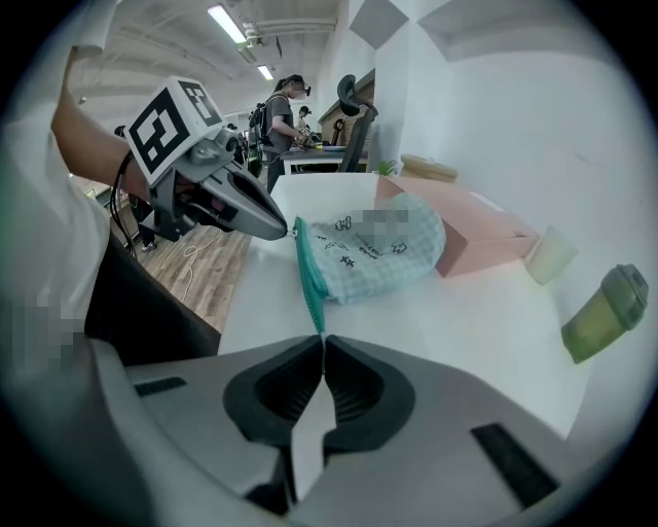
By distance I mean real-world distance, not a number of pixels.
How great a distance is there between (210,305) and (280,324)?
1139mm

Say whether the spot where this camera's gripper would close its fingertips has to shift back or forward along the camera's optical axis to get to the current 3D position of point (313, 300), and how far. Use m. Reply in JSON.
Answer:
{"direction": "forward", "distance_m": 0.036}

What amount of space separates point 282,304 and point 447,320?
0.173 metres

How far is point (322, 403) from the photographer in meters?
0.104

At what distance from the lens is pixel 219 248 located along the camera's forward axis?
1329 millimetres

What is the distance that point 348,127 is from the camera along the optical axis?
171.7 centimetres

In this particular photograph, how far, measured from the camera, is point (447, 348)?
0.112m

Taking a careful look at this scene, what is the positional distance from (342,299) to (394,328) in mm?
56

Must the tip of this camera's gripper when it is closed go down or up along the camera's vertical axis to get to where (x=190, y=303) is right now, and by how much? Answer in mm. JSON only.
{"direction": "down", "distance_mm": 263}

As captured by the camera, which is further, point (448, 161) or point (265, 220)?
point (448, 161)

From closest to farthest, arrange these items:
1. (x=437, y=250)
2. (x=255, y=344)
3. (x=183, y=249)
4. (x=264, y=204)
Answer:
(x=255, y=344) < (x=437, y=250) < (x=264, y=204) < (x=183, y=249)

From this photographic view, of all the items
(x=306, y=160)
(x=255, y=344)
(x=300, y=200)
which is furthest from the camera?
(x=306, y=160)

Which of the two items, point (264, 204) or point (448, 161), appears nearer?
point (264, 204)

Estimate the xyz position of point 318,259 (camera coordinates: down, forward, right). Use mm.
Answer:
(-1, 168, -11)

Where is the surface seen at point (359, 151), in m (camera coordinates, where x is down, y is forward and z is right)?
(-0.474, 0.589, 0.134)

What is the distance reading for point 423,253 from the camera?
0.154 m

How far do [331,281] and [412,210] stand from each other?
11.6 centimetres

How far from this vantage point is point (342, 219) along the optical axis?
20.0 cm

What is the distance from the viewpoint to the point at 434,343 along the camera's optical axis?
11.7 centimetres

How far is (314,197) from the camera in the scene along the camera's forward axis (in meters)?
0.354

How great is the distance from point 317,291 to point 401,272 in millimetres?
90

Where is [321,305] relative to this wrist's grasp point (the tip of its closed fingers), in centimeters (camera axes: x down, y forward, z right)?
(-1.1, 3.6, 0.0)

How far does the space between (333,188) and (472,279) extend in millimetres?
370

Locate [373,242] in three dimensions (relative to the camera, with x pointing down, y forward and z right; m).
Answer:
(-0.022, 0.182, 0.055)

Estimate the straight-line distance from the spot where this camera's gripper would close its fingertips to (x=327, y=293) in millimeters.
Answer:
46

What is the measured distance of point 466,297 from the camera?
0.494 ft
